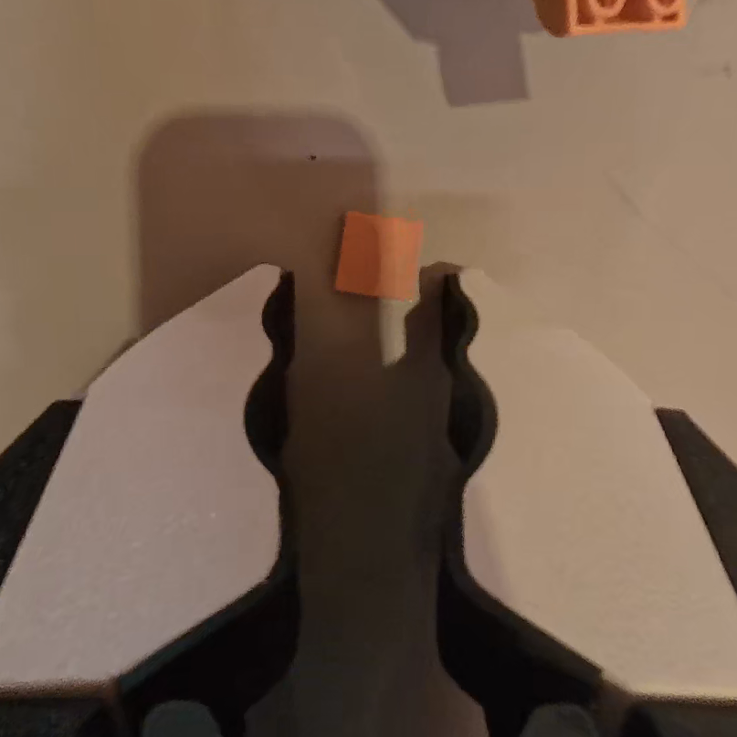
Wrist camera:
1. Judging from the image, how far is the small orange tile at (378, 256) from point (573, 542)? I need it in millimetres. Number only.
81
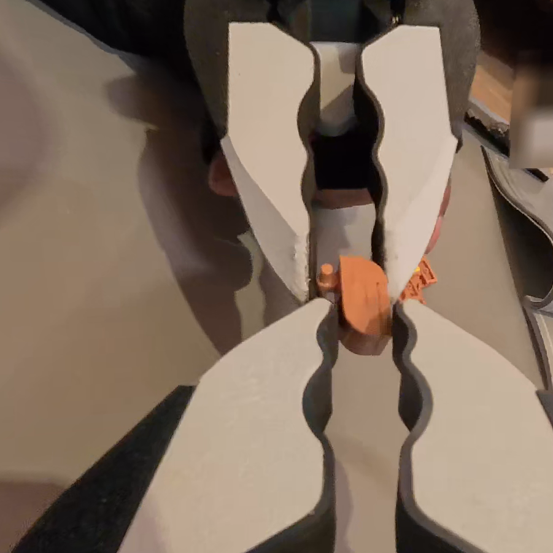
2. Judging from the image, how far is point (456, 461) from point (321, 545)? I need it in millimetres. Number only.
25
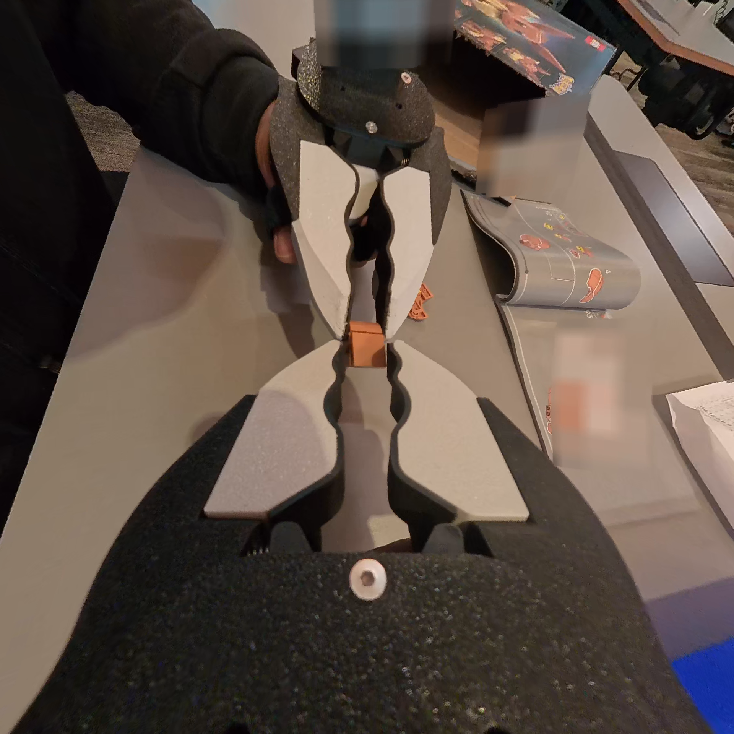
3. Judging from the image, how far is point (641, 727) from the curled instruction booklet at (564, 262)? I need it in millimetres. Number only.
306
